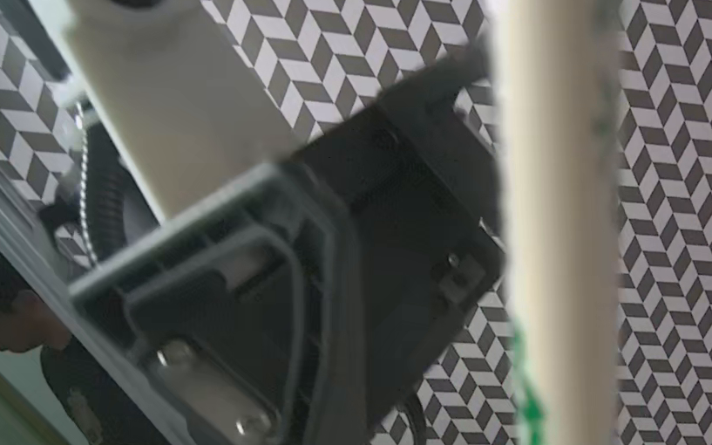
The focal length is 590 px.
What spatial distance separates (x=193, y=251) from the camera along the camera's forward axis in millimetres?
147

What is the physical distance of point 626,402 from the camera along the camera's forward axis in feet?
2.084

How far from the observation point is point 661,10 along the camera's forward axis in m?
0.564

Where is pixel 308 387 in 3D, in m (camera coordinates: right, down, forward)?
(-0.010, 0.035, 0.140)

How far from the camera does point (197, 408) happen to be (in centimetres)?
14.9

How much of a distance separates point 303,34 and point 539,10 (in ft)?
2.087

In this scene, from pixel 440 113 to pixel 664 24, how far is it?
1.603 ft

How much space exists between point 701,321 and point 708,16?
0.307 m

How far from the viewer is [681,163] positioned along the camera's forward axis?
1.912 feet

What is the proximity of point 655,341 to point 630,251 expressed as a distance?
4.34 inches

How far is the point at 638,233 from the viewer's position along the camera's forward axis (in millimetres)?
602

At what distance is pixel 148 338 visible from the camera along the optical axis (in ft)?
0.500

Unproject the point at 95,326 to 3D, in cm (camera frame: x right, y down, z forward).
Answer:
(-5.6, 2.4, 15.8)

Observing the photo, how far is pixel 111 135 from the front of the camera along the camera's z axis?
0.615 ft

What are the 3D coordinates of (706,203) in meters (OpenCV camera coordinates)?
(0.380, -0.030, 0.583)

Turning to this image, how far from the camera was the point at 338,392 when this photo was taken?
14.0 centimetres

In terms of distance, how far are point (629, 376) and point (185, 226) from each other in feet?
2.043

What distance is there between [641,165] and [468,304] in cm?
48.6

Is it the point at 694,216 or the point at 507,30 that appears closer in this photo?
the point at 507,30
